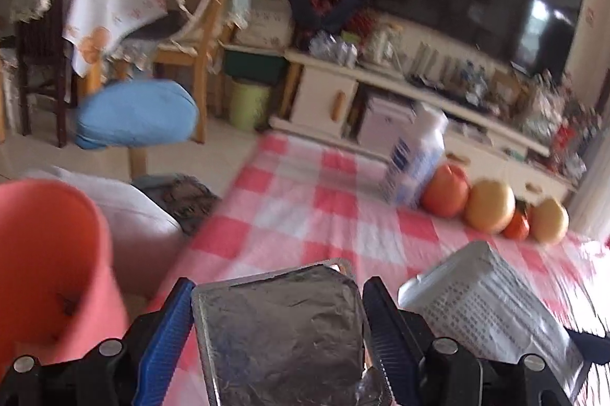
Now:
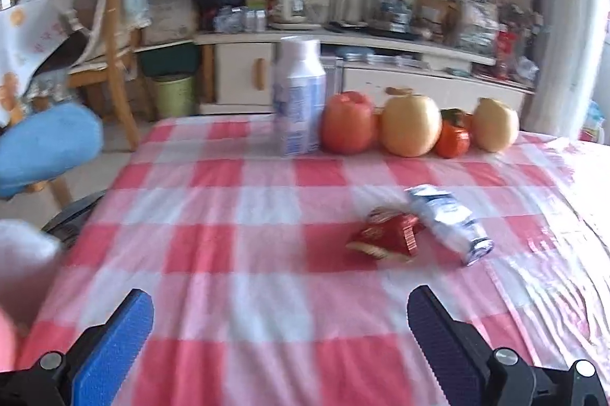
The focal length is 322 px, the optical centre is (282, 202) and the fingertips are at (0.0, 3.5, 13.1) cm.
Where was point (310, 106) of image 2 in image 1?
[425, 168]
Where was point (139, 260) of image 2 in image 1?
[274, 263]
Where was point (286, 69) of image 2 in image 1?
[418, 131]
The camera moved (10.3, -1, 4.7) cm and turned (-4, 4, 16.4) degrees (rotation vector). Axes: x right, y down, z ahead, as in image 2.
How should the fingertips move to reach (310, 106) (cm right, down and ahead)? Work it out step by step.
In image 1: (425, 168)
Lens distortion: too large to triangulate
Estimated depth ≈ 34.2 cm
Right of the camera ≈ 3.0 cm
Down from the camera ≈ -10.6 cm
From the fingertips = (right, down, depth) − fingertips = (3.0, -10.6, 34.2) − (0.0, 3.5, 13.1) = (3.0, -14.1, 21.1) cm
Between the fingers? no
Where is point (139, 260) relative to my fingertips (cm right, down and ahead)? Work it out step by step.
In image 1: (274, 263)
Lens distortion: too large to triangulate
Estimated depth ≈ 24.2 cm
Right of the camera ≈ -11.8 cm
Down from the camera ≈ 4.8 cm
From the fingertips = (right, down, depth) − fingertips = (-11.8, 4.8, 24.2) − (0.0, 3.5, 13.1) = (-11.8, 1.3, 11.1) cm
Between the fingers? no
